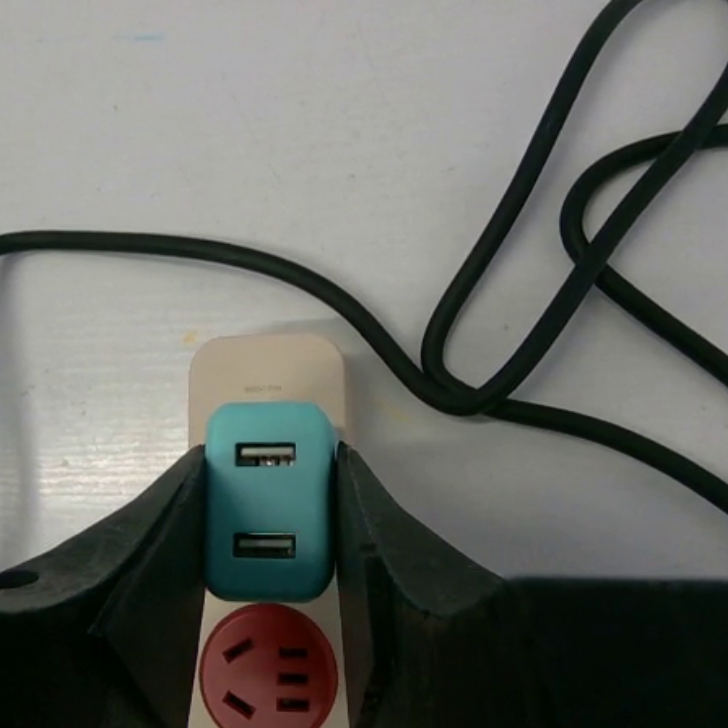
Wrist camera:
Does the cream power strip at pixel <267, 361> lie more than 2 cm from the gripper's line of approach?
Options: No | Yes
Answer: No
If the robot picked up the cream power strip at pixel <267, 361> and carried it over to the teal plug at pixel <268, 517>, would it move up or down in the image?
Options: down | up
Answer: down
